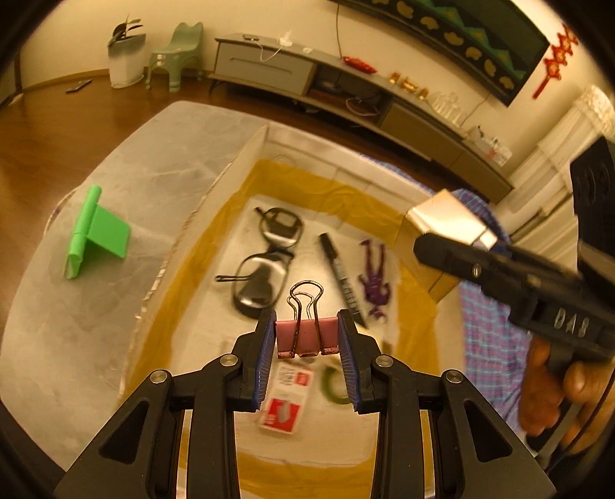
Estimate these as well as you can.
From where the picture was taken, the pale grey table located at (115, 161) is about 0.28 m away.
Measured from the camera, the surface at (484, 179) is 1.27 m away.
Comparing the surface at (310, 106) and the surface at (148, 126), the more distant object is the surface at (310, 106).
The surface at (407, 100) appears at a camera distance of 1.07 m.
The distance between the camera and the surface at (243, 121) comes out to 0.42 m.
